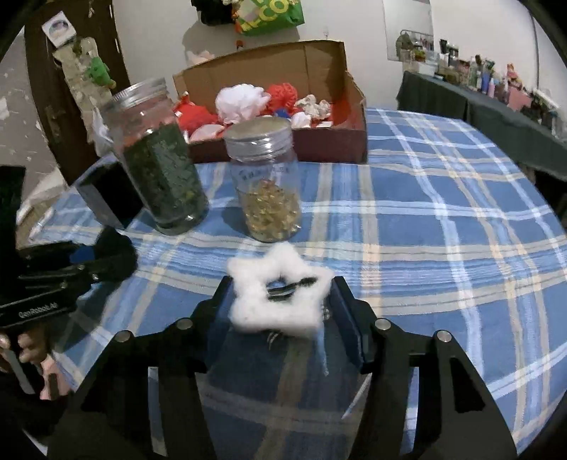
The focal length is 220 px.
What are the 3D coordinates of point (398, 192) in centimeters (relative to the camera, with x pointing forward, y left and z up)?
(17.1, -10.2, 2.9)

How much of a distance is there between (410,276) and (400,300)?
0.061ft

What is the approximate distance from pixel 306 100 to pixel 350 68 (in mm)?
943

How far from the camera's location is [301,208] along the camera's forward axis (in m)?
0.159

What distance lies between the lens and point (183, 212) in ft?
0.549

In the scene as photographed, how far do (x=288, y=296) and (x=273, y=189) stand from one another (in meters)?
0.062

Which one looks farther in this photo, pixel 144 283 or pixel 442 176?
pixel 442 176

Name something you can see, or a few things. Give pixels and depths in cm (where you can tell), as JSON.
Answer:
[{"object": "blue plaid tablecloth", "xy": [425, 247], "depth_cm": 12.7}, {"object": "white fluffy star-shaped hair clip", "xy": [278, 295], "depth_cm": 11.2}, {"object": "cardboard box", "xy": [354, 105]}]

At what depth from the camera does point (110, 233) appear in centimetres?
14.4

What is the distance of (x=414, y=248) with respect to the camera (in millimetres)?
129

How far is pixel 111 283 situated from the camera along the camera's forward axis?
0.144m

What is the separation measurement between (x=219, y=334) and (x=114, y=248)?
0.130 metres

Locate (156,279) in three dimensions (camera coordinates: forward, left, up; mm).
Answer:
(143, 95, -41)

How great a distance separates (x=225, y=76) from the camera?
1.243 ft

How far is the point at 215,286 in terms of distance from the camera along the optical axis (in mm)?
134

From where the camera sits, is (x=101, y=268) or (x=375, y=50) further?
(x=375, y=50)

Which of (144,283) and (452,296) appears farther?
(144,283)

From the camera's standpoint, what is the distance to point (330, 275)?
118 mm
